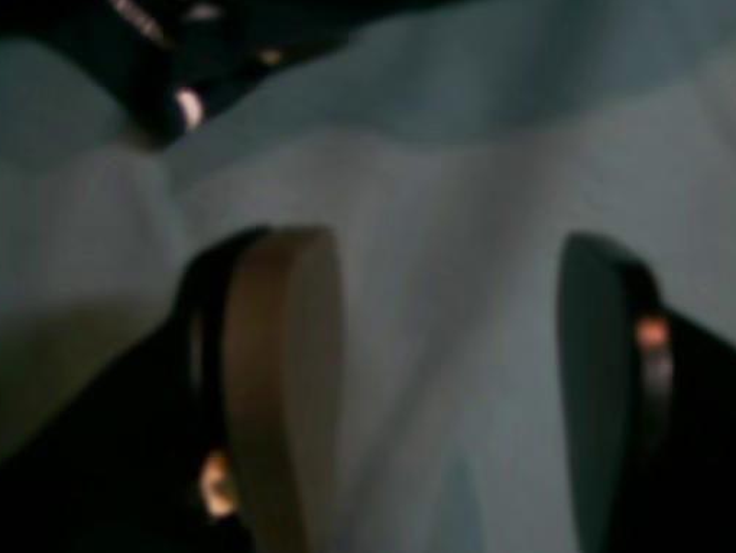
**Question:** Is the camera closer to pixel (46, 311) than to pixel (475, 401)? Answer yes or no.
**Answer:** No.

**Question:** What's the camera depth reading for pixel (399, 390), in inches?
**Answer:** 6.8

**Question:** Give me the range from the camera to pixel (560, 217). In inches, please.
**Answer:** 6.6

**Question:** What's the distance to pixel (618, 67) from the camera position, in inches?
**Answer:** 6.8

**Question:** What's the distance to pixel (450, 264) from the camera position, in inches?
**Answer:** 6.9

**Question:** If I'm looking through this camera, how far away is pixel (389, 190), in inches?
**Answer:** 7.1

